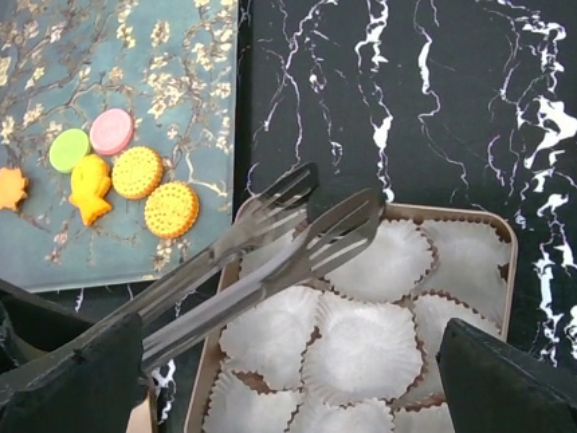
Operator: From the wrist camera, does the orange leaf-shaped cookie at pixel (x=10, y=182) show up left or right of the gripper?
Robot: left
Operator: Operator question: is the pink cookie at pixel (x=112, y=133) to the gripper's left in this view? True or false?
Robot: True
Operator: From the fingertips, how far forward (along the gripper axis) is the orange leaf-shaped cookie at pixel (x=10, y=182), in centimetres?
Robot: 29.6
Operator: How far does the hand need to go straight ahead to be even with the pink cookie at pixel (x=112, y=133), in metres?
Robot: 0.321
